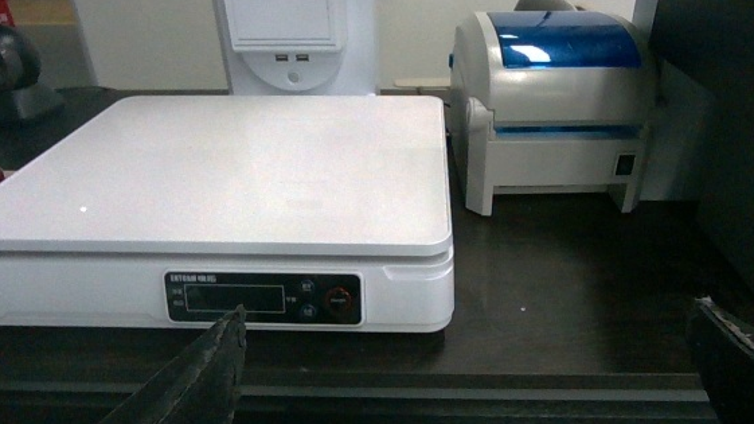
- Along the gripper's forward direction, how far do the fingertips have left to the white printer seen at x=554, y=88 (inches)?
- Roughly 15.4in
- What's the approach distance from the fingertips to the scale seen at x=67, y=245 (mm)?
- Roughly 213mm
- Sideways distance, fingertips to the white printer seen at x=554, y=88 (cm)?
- 11.2cm to the right
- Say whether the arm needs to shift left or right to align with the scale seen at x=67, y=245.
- Left
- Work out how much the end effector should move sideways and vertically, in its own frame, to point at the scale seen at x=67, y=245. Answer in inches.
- 9.4in to the left and 5.2in down
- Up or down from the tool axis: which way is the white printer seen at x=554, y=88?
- Down
